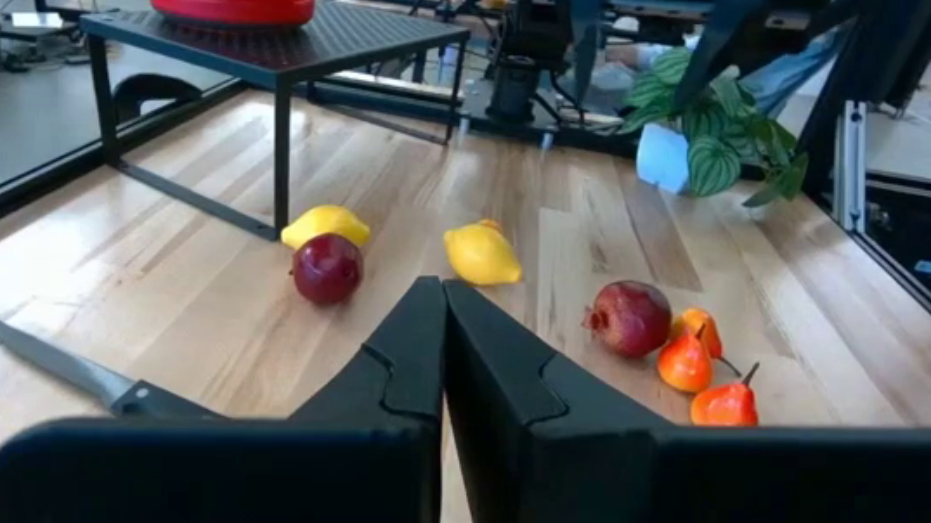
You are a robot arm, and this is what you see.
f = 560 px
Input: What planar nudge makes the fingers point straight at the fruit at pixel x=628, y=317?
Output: right by 0.143 meters, down by 0.127 meters
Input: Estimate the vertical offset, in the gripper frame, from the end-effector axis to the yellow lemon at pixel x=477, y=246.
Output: down by 0.107 meters
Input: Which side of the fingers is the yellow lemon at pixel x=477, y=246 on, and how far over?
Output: right by 0.056 meters
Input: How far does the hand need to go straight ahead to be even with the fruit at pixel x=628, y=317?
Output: ~0.216 meters
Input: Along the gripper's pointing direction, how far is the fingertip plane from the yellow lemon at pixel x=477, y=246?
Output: ~0.286 meters
